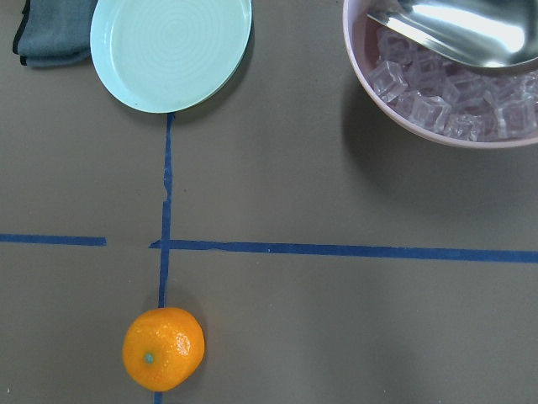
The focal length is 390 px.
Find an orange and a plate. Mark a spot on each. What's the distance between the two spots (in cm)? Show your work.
Orange: pixel (163, 342), depth ≈ 34.8 cm
Plate: pixel (165, 54), depth ≈ 42.6 cm
Gap across the image ≈ 28.9 cm
Depth gap = 42.6 − 34.8 = 7.8 cm
Straight-line distance = √(gap across the image² + depth gap²) = √(28.9² + 7.8²) = 29.9 cm
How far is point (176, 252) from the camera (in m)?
0.411
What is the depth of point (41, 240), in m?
0.454
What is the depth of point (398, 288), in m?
0.355
